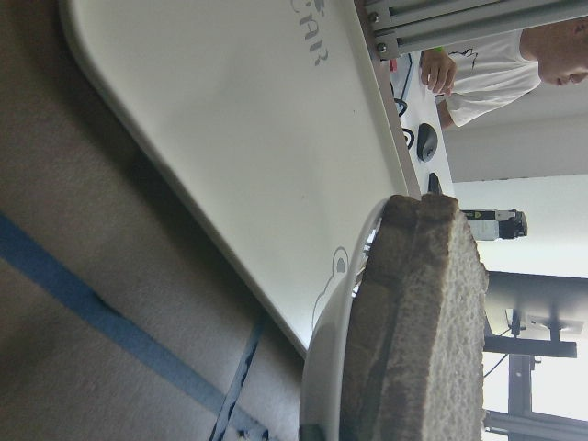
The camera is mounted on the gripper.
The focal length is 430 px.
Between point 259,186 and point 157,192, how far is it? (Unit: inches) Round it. Around 3in.
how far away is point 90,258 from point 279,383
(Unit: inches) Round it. Around 6in.
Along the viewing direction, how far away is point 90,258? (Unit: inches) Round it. Around 6in.
